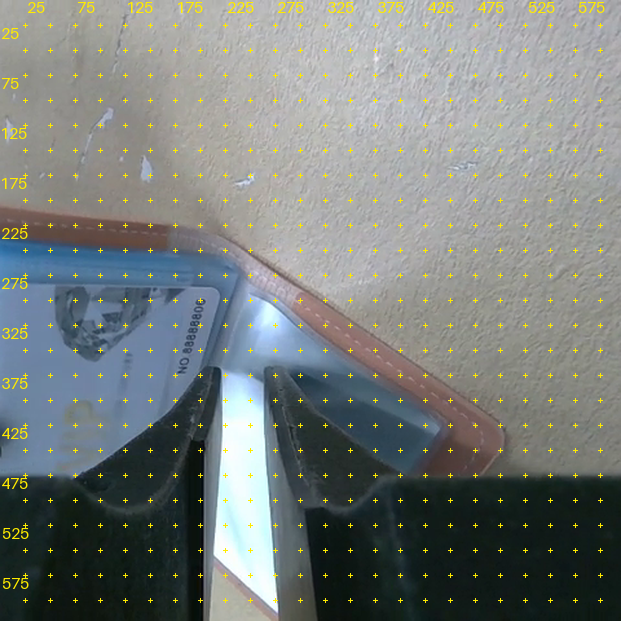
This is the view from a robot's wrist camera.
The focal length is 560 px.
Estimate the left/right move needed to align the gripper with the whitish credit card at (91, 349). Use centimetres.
Left by 3.6cm
